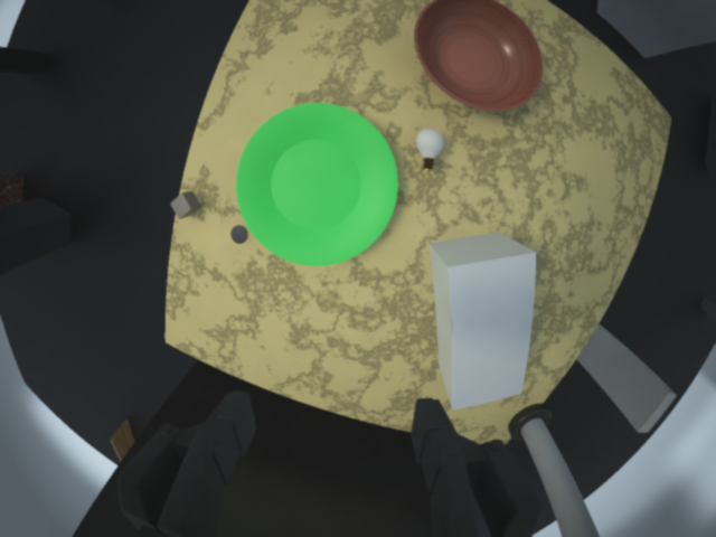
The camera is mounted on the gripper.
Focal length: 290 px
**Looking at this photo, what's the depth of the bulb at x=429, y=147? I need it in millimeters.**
Close to 278 millimeters.

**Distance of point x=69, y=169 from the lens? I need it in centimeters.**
The camera is 116.2 centimeters from point x=69, y=169.

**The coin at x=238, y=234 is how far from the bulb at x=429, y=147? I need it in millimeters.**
About 250 millimeters apart.

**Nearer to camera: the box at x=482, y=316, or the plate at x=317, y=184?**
Closer: the box

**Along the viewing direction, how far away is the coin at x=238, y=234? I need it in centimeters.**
I'd estimate 34.6 centimeters.

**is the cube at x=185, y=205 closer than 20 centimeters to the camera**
No.

